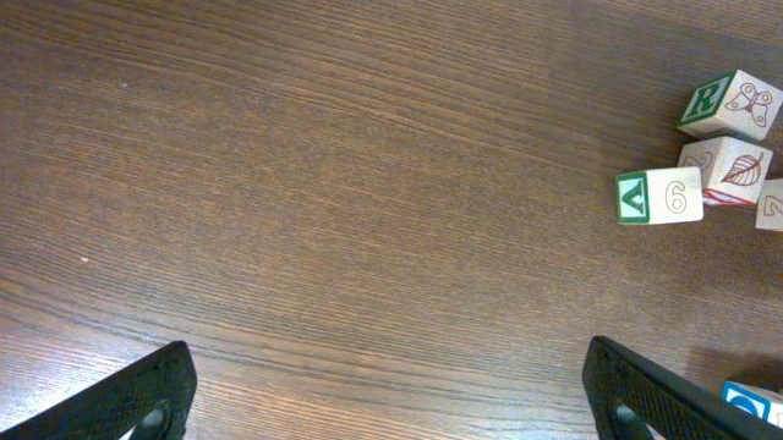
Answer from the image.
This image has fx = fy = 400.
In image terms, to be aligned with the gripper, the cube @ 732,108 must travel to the left.
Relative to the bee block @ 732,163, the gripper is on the left.
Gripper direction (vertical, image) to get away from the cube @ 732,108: down.
